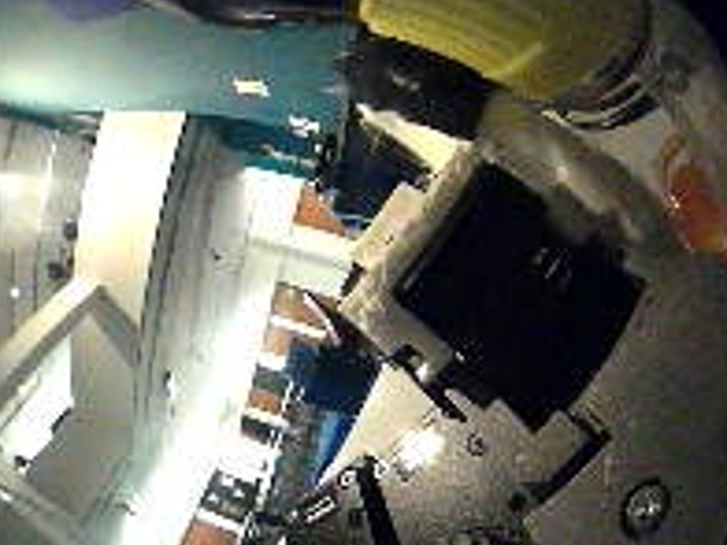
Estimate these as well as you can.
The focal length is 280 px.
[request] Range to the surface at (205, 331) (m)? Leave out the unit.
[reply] 5.238
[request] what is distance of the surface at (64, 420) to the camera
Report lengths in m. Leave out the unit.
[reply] 2.537
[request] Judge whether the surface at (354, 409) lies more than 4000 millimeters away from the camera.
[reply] No
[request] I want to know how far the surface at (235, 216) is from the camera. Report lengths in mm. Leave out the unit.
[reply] 5667
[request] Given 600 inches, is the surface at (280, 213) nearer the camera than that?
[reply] Yes
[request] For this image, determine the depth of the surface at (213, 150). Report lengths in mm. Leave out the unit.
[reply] 4144
